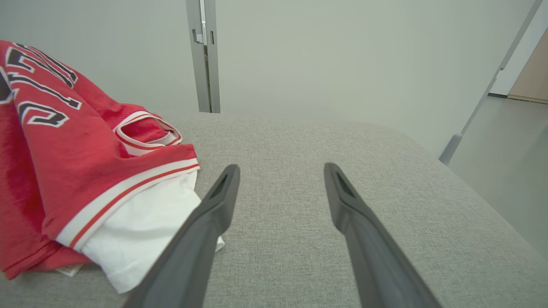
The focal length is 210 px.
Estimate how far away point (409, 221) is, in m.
0.25
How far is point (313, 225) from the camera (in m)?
0.23
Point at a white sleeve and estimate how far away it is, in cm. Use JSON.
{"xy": [141, 231], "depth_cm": 16.8}
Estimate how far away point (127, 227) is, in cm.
16.4
